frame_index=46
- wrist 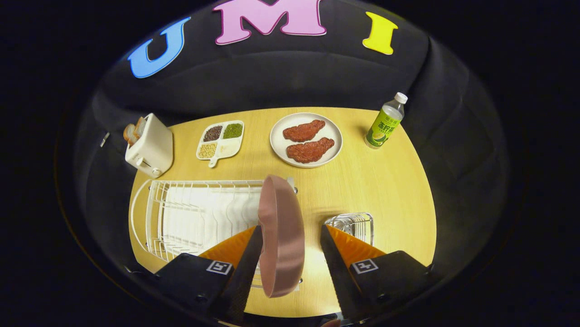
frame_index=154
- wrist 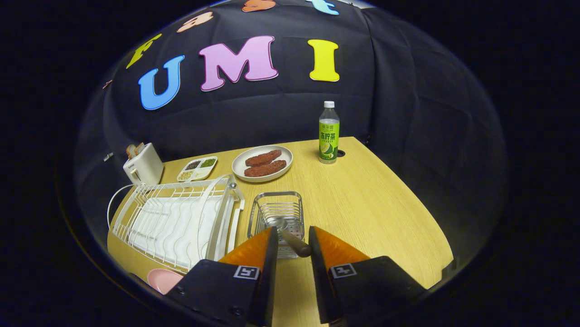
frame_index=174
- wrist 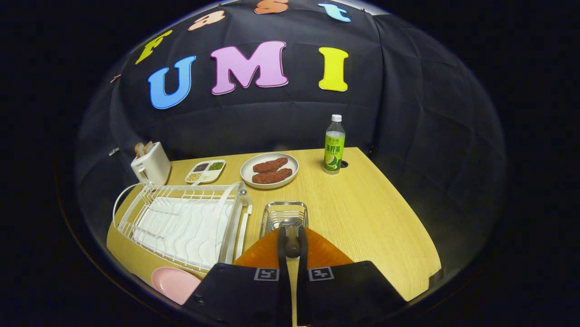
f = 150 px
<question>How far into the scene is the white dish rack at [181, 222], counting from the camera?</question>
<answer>Around 28.2cm</answer>
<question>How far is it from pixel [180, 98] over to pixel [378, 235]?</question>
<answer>Around 94.8cm</answer>
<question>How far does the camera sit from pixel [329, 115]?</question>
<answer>Around 67.6cm</answer>
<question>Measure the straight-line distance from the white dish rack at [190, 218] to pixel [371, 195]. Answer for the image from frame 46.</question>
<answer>Around 47.1cm</answer>
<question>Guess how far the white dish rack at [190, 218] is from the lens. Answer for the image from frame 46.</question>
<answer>Around 30.1cm</answer>
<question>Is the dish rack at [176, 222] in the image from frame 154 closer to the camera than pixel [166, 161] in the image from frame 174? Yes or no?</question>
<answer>Yes</answer>
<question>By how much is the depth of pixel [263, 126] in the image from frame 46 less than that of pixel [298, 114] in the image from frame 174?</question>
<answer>19.7cm</answer>
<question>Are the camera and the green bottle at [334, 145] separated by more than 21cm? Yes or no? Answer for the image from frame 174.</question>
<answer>Yes</answer>
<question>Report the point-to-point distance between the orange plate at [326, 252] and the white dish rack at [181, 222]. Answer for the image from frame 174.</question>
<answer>Around 38.3cm</answer>
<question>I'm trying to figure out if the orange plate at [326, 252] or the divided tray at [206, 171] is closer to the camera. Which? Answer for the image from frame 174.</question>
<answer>The orange plate</answer>
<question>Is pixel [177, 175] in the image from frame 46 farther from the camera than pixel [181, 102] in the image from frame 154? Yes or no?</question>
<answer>No</answer>
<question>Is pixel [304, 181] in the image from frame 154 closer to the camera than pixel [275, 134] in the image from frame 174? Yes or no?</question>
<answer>Yes</answer>
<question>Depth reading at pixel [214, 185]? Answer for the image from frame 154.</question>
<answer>Around 20.3cm</answer>
